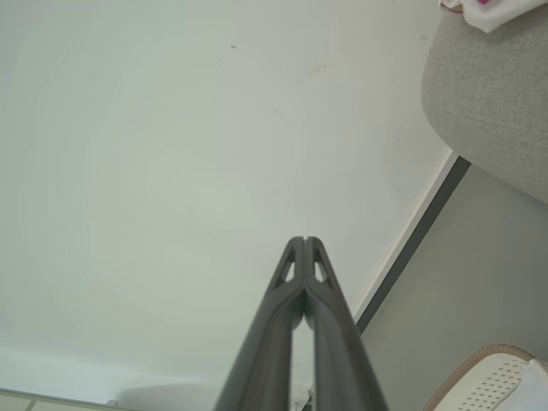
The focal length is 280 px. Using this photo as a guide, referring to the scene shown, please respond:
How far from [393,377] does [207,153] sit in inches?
29.15

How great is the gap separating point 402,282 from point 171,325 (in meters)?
0.709

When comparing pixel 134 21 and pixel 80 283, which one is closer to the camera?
pixel 134 21

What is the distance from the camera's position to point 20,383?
0.975 metres

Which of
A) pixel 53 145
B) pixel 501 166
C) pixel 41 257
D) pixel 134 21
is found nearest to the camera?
pixel 501 166

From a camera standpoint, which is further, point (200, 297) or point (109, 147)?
point (200, 297)

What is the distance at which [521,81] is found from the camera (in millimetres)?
188

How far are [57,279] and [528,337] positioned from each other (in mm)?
1075

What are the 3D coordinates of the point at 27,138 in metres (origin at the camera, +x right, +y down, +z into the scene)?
(-0.505, -0.137, 0.627)

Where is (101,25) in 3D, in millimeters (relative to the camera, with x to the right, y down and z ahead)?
(-303, -318, 541)

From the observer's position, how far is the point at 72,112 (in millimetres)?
606

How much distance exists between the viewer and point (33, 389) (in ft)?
3.241

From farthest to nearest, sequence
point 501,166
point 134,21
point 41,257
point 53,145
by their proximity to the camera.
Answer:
point 41,257 > point 53,145 > point 134,21 > point 501,166

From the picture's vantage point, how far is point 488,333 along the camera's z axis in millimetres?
464

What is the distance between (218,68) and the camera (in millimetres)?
566

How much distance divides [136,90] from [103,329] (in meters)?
0.704

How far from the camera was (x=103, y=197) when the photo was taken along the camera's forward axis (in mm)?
684

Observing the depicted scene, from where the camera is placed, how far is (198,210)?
0.697 metres

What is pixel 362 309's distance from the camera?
82.4 centimetres

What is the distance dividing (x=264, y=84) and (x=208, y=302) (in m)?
0.604

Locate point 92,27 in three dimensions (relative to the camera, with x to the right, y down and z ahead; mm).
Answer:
(-321, -315, 542)

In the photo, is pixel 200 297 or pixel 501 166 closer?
pixel 501 166

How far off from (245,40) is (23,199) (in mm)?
611
